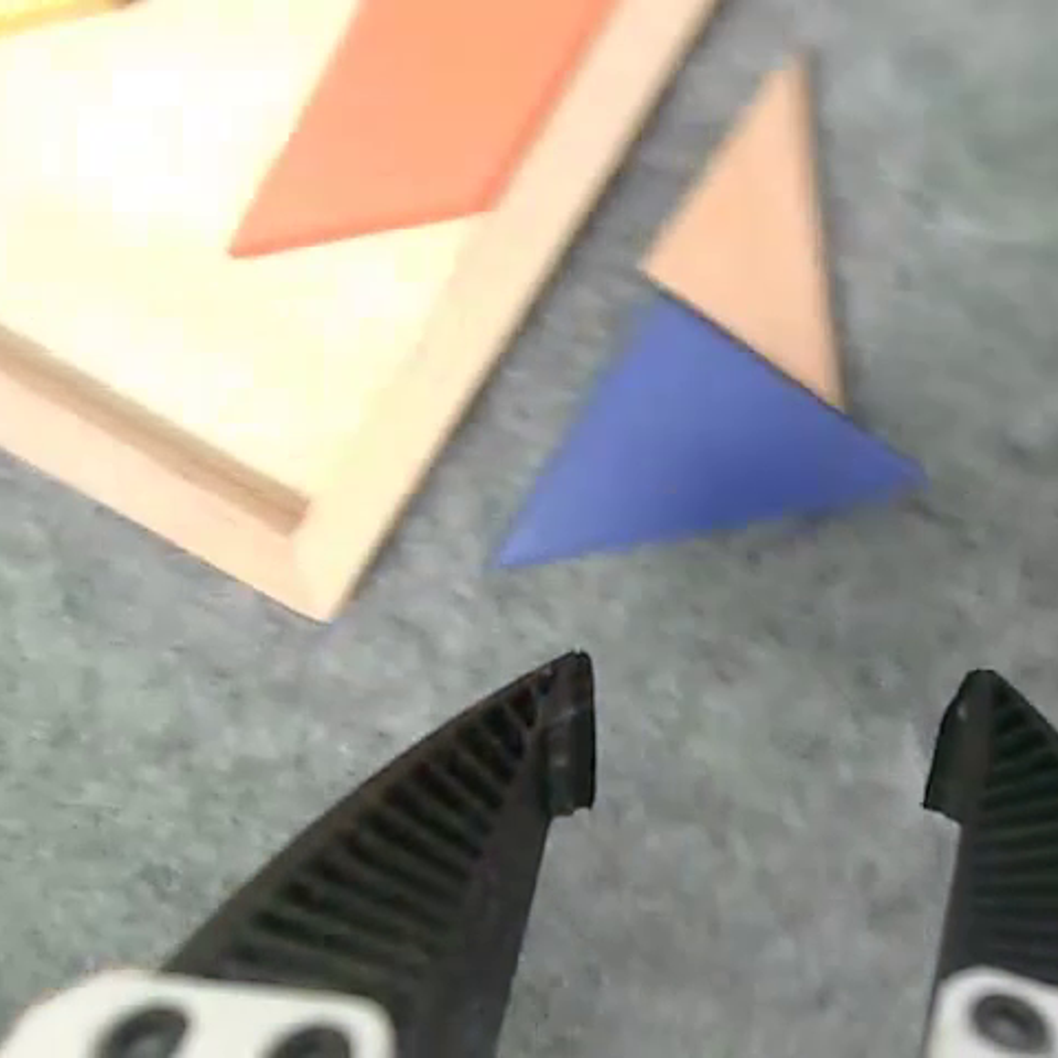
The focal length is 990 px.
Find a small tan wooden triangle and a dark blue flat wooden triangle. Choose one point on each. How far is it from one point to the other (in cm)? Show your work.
Small tan wooden triangle: at (759, 234), depth ≈ 13.6 cm
Dark blue flat wooden triangle: at (686, 441), depth ≈ 14.3 cm
Gap in the image plane ≈ 2.9 cm
Depth gap = 14.3 - 13.6 = 0.7 cm
Total distance = √(gap in the image plane² + depth gap²) = √(2.9² + 0.7²) = 3.0 cm
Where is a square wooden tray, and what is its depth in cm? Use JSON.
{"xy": [115, 474], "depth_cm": 13.7}
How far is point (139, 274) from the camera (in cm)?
13.7
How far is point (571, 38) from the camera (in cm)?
12.7
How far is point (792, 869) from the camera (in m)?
0.172
